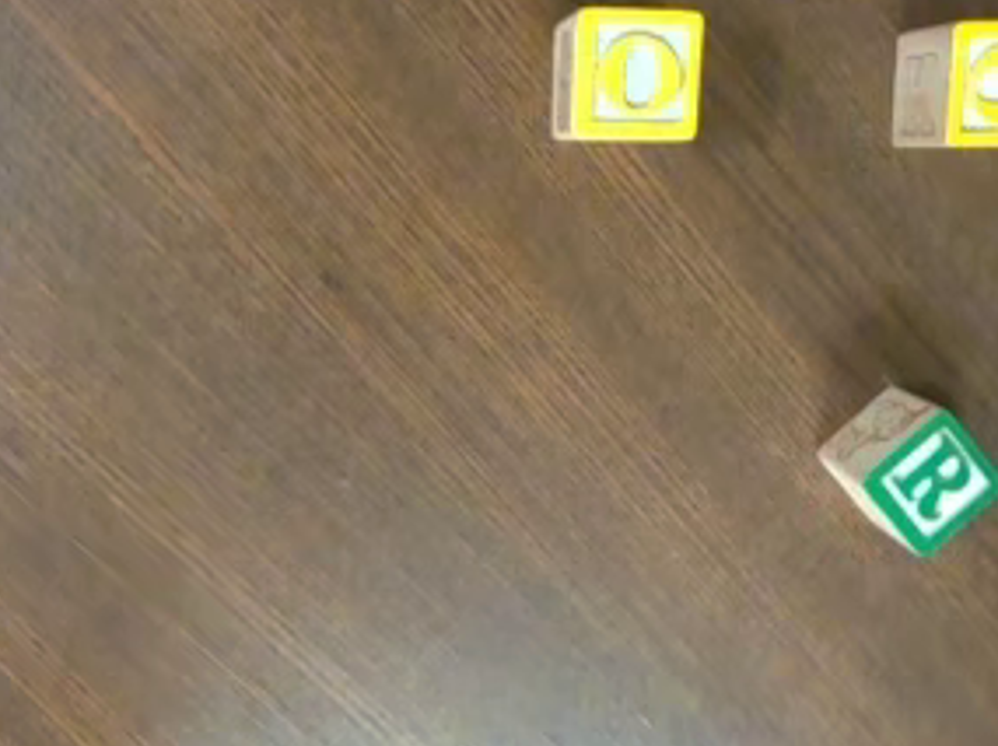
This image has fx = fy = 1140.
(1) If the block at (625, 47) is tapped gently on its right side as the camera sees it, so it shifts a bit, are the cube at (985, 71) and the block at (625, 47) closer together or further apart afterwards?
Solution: further apart
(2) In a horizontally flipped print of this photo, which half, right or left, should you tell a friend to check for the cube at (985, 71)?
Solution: left
